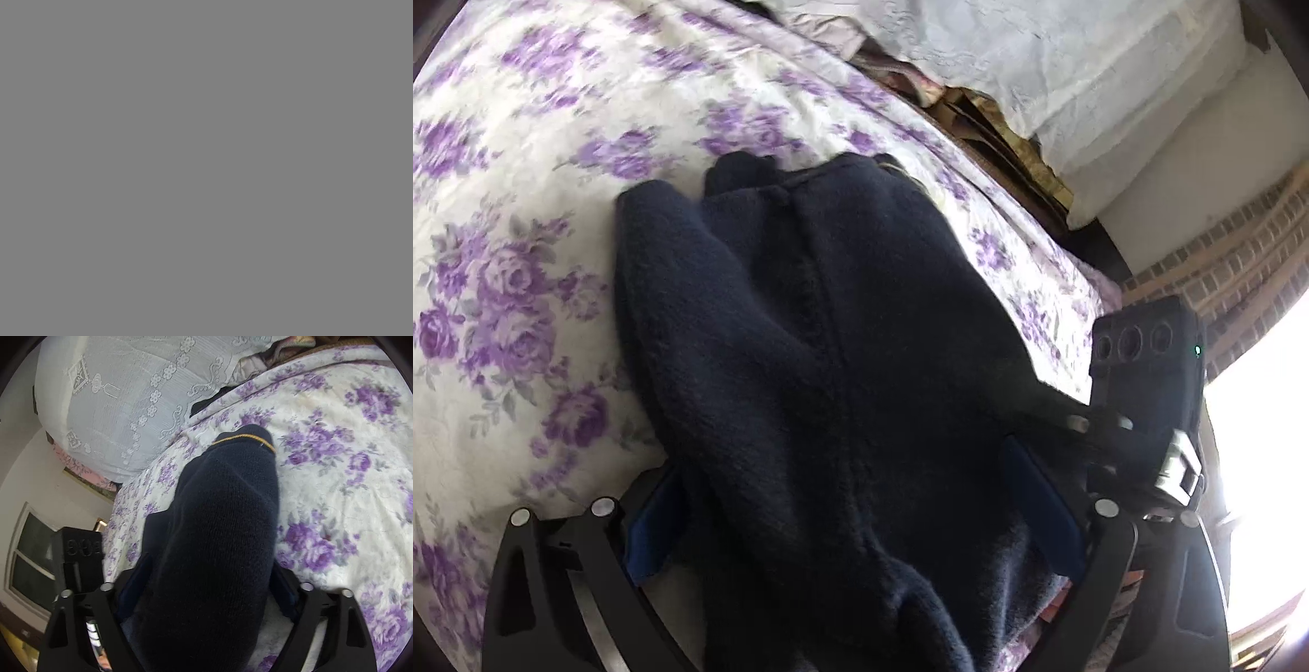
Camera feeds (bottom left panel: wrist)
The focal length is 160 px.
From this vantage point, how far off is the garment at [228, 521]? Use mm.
89 millimetres
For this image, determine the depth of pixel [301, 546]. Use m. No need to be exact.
0.09 metres
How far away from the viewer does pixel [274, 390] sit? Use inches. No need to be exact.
6 inches
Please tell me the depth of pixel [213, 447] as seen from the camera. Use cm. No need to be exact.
15 centimetres
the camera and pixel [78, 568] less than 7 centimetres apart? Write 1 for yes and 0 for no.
0
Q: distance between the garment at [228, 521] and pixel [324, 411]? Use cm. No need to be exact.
15 centimetres
